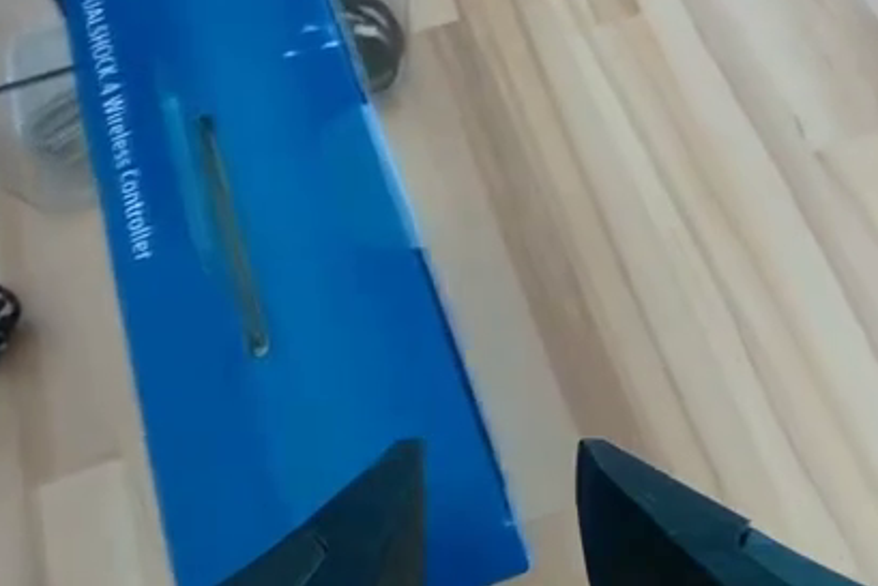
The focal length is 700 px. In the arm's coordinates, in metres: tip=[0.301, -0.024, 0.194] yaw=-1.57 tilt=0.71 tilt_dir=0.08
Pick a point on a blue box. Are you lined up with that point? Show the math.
Blue box: at (267, 277)
Where the gripper would land if lowered vertically: (510, 484)
Gap right in the image ≈ -0.048 m
Gap up in the image ≈ 0.041 m
Image right, in the arm's axes = (cos(yaw), sin(yaw)) = (cos(-1.57), sin(-1.57)) = (0.001, -1.000)
Image up, in the arm's axes = (-sin(yaw), cos(yaw)) = (1.000, 0.001)
Move = gap right × image right + gap up × image up = -0.048 × (0.001, -1.000) + 0.041 × (1.000, 0.001) = (0.041, 0.048) m
Target = tip + move = (0.301, -0.024) + (0.041, 0.048) = (0.342, 0.024) m
Length of the move = √(0.041² + 0.048²) = 0.063 m
Lined up (within 0.02 m)? 0.063 ≥ 0.02, so no
